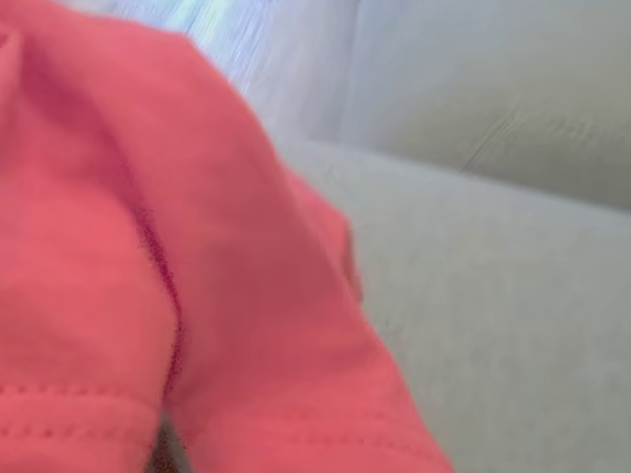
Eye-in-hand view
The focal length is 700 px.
Quick one: depth of the point at column 260, row 13? Give it in millimeters. No need to be exact.
=> 1390 mm.
What is the range offset of the point at column 562, row 80 behind the point at column 513, row 205? Give it in millimeters. No need to be exact.
=> 193 mm.
What's the range from the camera to the point at column 591, row 291? Give it in millimeters. No need to be exact.
=> 278 mm.
Tell me the distance between the point at column 513, row 205 and the point at column 442, row 39. Give it in millimeters. No need to be exact.
=> 293 mm.
Does the camera see the point at column 442, row 39 at a greater distance than the point at column 535, row 318?
=> Yes.
If I'm looking through this camera, how far away is the point at column 401, row 108? Give it in millimeters. No need to be exact.
=> 572 mm.
If I drew a straight line from the point at column 401, row 108 to the point at column 260, row 13, how long would it be? Give it in millimeters. No need to be exact.
=> 892 mm.
How far is the point at column 562, row 80 away from the point at column 591, row 291? Give it in millimeters. No need to be exact.
=> 262 mm.
